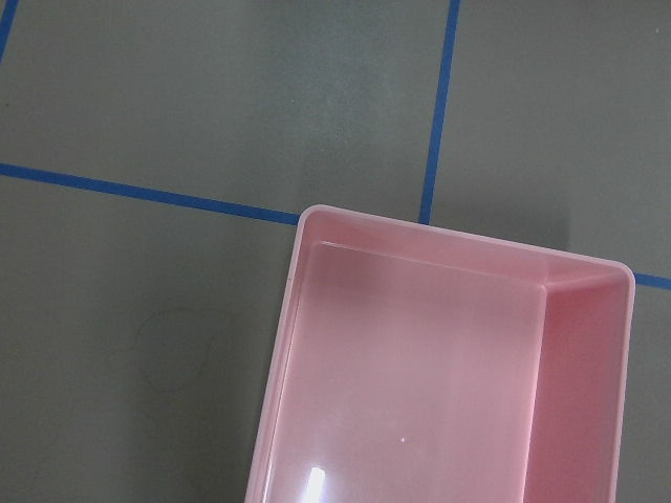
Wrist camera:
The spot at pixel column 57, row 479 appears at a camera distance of 39.3cm.
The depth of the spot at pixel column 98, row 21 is 44.1cm.
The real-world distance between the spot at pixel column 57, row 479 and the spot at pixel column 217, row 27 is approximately 41.5cm.
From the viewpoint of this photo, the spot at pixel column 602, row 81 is 47.7cm away.
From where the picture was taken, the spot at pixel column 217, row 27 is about 45.0cm away.
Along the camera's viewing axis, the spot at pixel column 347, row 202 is 44.0cm out.
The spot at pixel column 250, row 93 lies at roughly 44.5cm from the camera.
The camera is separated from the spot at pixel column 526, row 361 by 43.5cm.
